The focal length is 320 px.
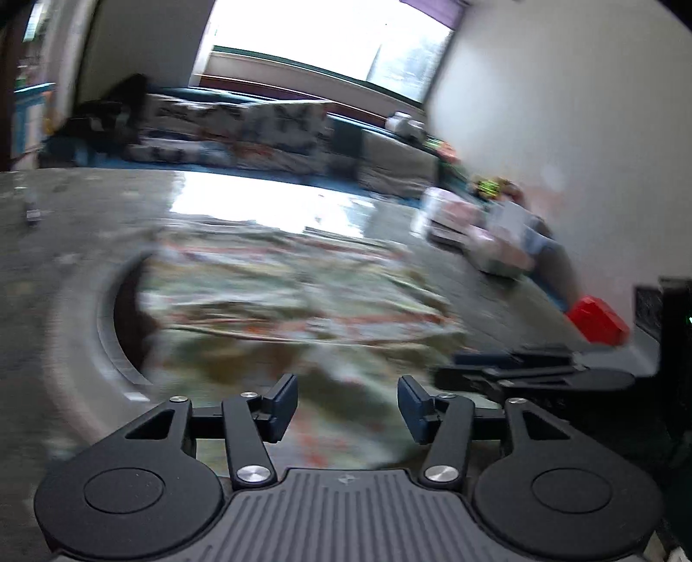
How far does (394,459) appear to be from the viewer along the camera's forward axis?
7.50 inches

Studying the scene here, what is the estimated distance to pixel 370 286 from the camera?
364 millimetres

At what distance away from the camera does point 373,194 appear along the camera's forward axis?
187.5 centimetres

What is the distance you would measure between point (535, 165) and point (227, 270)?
2.199m

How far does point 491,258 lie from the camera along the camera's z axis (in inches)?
20.63

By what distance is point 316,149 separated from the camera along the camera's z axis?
1.794 metres

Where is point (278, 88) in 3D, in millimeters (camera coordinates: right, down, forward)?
(-517, -1588, 1931)

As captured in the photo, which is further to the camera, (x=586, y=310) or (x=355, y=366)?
(x=586, y=310)

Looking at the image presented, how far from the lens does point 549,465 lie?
0.055m

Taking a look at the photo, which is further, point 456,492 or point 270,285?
point 270,285

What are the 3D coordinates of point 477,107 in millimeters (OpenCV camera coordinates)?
(1072, -1641, 2158)

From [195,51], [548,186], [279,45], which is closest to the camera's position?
[195,51]

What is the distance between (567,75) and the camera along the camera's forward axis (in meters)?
1.362

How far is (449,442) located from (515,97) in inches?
104.59

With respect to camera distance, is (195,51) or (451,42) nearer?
(195,51)

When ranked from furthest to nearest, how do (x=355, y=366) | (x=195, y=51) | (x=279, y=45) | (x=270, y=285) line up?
1. (x=279, y=45)
2. (x=195, y=51)
3. (x=270, y=285)
4. (x=355, y=366)

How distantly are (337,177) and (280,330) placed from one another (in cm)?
189.1

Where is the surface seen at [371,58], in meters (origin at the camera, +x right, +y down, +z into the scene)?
(0.206, -2.244, 2.294)

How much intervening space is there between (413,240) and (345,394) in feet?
1.268

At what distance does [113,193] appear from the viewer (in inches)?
13.69

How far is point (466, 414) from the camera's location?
0.089 meters

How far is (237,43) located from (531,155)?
2.434m

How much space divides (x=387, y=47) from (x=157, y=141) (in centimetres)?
224.7
